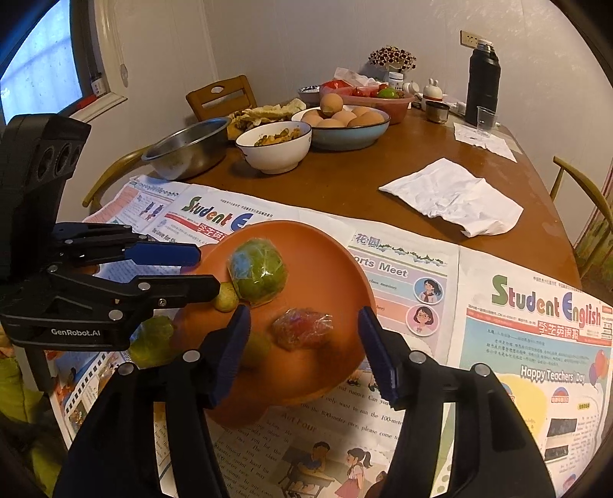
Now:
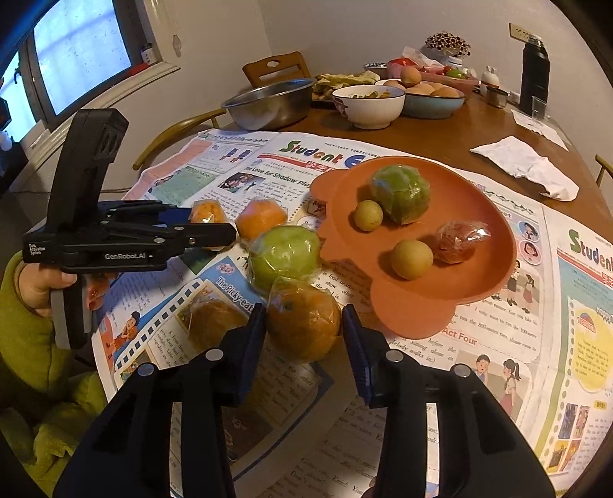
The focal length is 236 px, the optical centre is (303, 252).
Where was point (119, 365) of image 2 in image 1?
[67, 410]
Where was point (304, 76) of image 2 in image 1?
[248, 100]
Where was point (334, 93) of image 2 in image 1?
[240, 138]
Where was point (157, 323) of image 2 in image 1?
[86, 379]
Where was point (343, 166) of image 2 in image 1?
[229, 228]
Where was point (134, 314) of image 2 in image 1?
[72, 370]
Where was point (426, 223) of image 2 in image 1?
[285, 300]
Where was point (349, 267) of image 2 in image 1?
hidden
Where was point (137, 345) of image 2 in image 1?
[76, 396]
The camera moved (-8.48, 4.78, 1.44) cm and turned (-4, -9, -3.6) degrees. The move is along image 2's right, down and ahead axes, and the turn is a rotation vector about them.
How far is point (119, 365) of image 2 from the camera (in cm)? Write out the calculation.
Match in image 1: (67, 410)
Lens distortion: too large to triangulate
Depth ≈ 13.6 cm
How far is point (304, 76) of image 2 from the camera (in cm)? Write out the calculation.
Match in image 1: (248, 100)
Lens distortion: too large to triangulate
Depth ≈ 104.0 cm
